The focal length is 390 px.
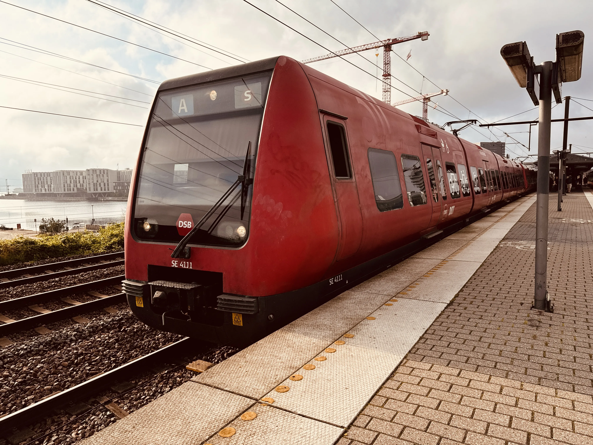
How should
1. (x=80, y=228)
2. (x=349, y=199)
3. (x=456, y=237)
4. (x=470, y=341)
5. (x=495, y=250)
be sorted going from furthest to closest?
1. (x=80, y=228)
2. (x=456, y=237)
3. (x=495, y=250)
4. (x=349, y=199)
5. (x=470, y=341)

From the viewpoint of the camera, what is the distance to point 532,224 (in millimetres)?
13625

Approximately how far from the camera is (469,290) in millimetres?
5473

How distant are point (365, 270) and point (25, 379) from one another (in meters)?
4.36

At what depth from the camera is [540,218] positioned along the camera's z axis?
15.2 ft

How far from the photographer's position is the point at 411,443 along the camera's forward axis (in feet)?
7.33

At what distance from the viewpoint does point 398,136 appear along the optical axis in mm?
6902

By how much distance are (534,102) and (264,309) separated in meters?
4.02

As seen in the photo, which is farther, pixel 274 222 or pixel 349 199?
pixel 349 199

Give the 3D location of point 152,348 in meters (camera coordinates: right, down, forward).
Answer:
(-1.73, 1.52, 4.74)

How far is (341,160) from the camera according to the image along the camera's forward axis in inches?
193

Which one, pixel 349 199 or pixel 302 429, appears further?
pixel 349 199

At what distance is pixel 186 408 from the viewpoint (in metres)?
2.65

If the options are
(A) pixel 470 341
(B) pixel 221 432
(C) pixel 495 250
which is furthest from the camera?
(C) pixel 495 250

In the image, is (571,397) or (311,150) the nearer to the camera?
(571,397)

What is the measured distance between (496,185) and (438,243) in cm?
1121

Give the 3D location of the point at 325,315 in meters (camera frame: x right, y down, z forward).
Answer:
(0.33, 1.04, 4.41)

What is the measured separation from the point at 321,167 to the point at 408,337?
1947mm

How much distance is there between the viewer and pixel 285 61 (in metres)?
4.14

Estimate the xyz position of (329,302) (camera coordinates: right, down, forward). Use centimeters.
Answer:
(42, 99, 491)

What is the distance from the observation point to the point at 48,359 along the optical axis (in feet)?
14.4

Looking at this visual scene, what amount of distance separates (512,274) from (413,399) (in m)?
4.56

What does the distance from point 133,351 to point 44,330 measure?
198 centimetres
